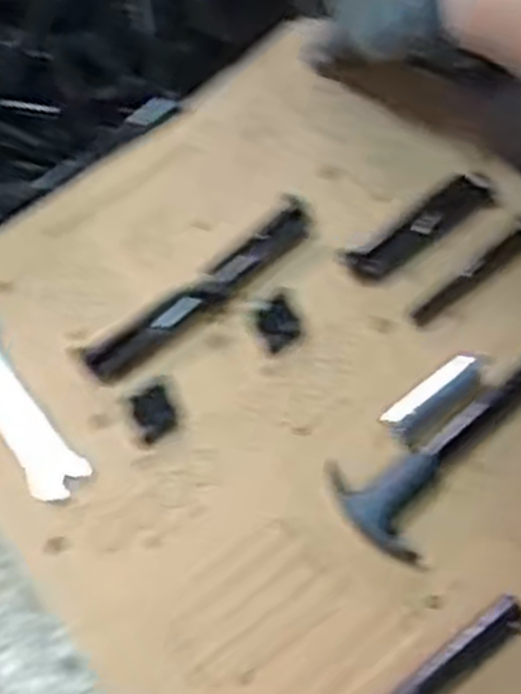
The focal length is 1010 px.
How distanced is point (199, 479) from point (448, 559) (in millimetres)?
118

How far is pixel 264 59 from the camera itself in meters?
0.558

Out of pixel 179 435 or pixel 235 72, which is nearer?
pixel 179 435

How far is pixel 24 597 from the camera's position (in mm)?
463

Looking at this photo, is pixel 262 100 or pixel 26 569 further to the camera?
pixel 262 100

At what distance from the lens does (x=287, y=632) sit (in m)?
0.430

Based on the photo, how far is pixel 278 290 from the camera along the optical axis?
0.497 meters

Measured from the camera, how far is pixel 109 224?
538 mm

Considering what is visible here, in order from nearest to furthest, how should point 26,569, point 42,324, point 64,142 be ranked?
point 26,569 → point 42,324 → point 64,142

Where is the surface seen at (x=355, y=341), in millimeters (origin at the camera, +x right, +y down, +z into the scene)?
(46, -3, 484)

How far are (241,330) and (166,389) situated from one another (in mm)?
45

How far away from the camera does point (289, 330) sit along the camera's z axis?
488mm

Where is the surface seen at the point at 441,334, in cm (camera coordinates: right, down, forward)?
(8.7, -0.6, 48.0)

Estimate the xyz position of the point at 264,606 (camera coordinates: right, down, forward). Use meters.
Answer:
(0.002, 0.111, 0.438)

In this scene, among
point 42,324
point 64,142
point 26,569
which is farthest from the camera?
point 64,142

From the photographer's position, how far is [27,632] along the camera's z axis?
45.7 centimetres

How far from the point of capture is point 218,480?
1.533ft

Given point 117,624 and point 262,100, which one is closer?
point 117,624

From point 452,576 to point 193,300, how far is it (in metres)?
0.179

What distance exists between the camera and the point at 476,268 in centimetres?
48.7

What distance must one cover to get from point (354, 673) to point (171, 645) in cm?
7.8

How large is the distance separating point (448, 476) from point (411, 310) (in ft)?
0.282

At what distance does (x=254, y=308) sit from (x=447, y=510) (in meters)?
0.135
